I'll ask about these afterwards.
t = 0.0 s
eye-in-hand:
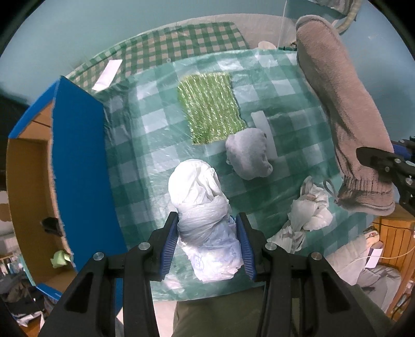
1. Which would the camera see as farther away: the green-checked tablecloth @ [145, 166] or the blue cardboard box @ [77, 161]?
green-checked tablecloth
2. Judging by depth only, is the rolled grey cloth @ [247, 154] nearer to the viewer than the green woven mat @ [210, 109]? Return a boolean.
true
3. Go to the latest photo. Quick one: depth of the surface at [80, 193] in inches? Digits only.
5.4
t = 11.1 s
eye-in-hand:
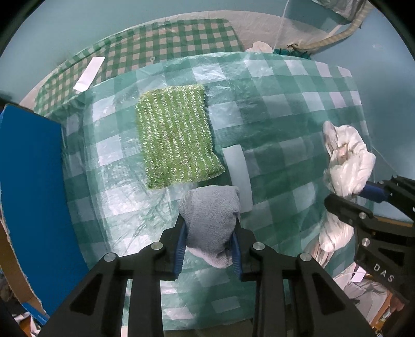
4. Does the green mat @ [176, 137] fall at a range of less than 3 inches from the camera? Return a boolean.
false
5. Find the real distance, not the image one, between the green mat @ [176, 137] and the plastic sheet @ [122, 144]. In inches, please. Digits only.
2.6
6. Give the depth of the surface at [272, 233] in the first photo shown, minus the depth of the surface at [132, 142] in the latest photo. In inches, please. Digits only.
1.6
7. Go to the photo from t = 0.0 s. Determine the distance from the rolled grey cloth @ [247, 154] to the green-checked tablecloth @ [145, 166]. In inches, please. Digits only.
5.3
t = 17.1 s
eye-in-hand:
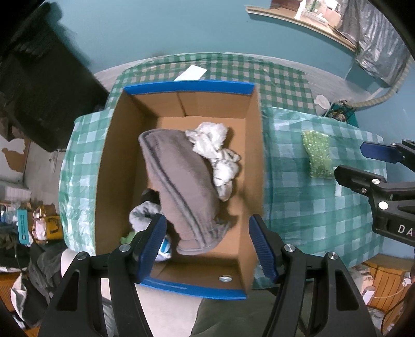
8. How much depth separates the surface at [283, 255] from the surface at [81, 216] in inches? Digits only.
8.7
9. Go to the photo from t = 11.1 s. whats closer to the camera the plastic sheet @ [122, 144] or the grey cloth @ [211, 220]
grey cloth
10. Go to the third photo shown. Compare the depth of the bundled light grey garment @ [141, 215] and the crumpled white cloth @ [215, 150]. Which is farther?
crumpled white cloth
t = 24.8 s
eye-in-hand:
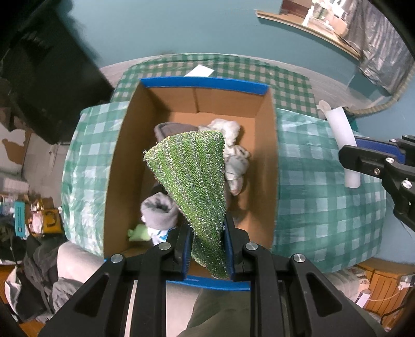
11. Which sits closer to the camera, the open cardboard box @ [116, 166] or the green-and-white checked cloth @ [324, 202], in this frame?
open cardboard box
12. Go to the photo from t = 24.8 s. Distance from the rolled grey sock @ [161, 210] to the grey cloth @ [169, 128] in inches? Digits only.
5.0
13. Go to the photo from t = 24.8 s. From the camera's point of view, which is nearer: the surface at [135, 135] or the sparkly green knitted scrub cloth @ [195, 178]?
sparkly green knitted scrub cloth @ [195, 178]
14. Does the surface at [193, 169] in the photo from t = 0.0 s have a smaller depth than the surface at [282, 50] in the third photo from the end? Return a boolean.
true
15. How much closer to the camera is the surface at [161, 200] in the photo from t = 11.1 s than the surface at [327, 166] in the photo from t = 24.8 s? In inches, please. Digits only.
5.2
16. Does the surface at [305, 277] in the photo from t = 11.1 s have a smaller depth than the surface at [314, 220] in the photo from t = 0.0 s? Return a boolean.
true
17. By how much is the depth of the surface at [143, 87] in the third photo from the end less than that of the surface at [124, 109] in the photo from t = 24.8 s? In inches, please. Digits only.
6.9
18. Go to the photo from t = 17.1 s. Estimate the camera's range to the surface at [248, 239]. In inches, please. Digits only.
8.4
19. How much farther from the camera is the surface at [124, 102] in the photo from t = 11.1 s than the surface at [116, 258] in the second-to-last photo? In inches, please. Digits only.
3.8
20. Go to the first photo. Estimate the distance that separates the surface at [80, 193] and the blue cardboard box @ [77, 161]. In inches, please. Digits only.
1.5
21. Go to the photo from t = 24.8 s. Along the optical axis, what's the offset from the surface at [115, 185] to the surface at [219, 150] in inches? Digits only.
-4.2
